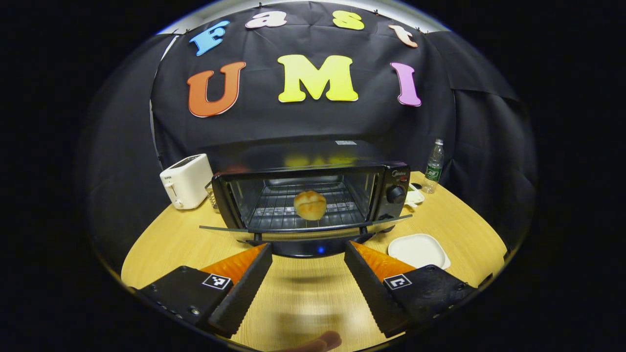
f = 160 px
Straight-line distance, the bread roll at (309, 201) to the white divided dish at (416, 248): 254 millimetres.
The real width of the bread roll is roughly 59 millimetres.
